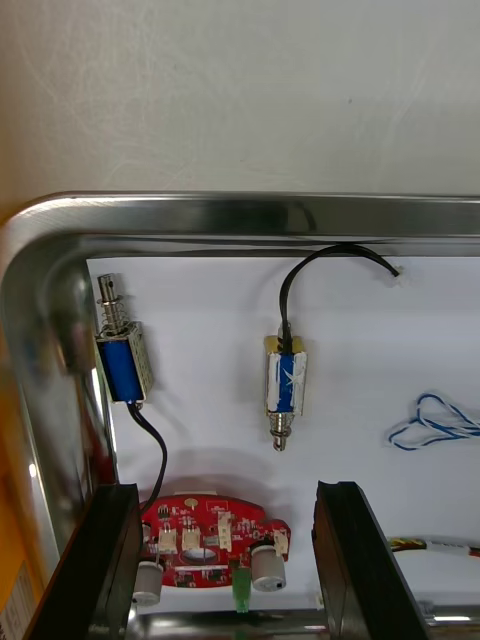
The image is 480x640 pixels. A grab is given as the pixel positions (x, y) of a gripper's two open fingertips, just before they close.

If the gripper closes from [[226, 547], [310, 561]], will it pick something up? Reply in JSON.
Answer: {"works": true}

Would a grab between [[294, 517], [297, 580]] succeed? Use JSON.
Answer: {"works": false, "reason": "slips"}

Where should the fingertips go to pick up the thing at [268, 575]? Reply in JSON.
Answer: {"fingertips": [[228, 555], [311, 549]]}

